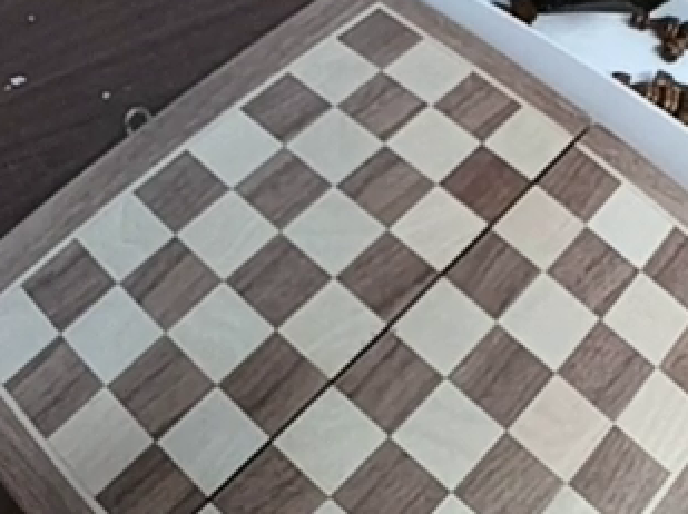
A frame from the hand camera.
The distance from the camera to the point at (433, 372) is 27.4 cm.
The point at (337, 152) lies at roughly 31.9 cm from the camera.
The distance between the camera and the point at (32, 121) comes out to 35.8 cm.
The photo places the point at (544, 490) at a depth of 25.4 cm.
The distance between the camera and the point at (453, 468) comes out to 25.7 cm.
